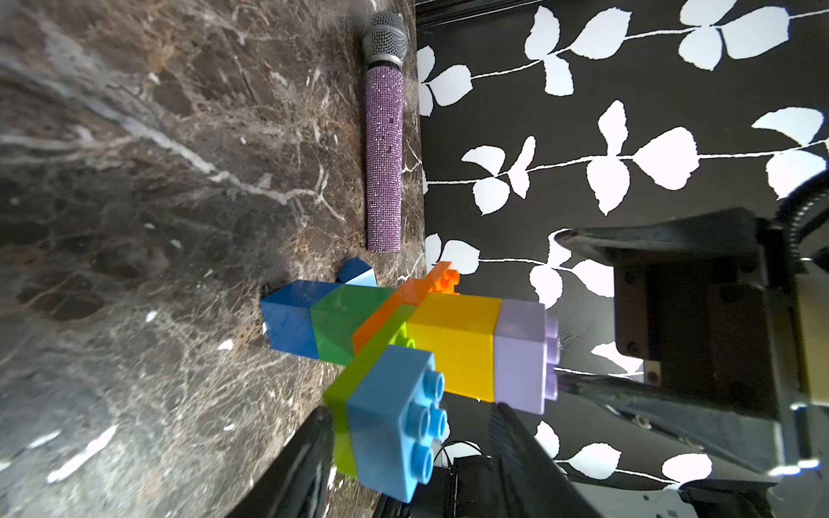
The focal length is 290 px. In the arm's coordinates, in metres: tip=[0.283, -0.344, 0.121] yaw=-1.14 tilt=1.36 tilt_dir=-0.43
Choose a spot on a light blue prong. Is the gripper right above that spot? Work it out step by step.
Light blue prong: at (419, 423)
Where the gripper would land: (167, 394)
Gap right in the image ≈ -0.008 m, ignoring height (the point only appears right of the landing spot because of the viewpoint)
Gap up in the image ≈ 0.000 m
Image right, in the arm's axes = (cos(yaw), sin(yaw)) = (cos(-1.14), sin(-1.14)) = (0.418, -0.909)
Image up, in the arm's axes = (-sin(yaw), cos(yaw)) = (0.909, 0.418)
Move = gap right · image right + gap up · image up = -0.008 · (0.418, -0.909) + 0.000 · (0.909, 0.418) = (-0.003, 0.007) m
Target = tip + move = (0.283, -0.344) + (-0.003, 0.007) = (0.280, -0.337) m
Length of the move = √((-0.003)² + 0.007²) = 0.008 m
Lined up (within 0.02 m)? 0.008 < 0.02, so yes
